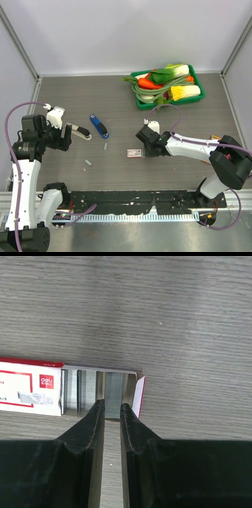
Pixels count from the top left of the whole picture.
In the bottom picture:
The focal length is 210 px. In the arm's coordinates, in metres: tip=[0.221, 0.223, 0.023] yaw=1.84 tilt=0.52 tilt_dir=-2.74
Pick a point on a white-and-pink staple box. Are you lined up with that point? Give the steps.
White-and-pink staple box: pixel (13, 387)
Going straight down, the gripper lands at: (113, 401)
Gap right in the picture: about -0.071 m
Gap up in the picture: about 0.013 m
Picture right, in the arm's axes = (cos(yaw), sin(yaw)) = (cos(1.84), sin(1.84)) = (-0.266, 0.964)
Picture up, in the arm's axes = (-sin(yaw), cos(yaw)) = (-0.964, -0.266)
Move = gap right * picture right + gap up * picture up = -0.071 * (-0.266, 0.964) + 0.013 * (-0.964, -0.266) = (0.006, -0.072) m
Target = tip + move = (0.221, 0.223) + (0.006, -0.072) = (0.227, 0.151) m
Length of the move = sqrt(0.006^2 + (-0.072)^2) = 0.072 m
Lined up (within 0.02 m)? 0.072 >= 0.02, so no
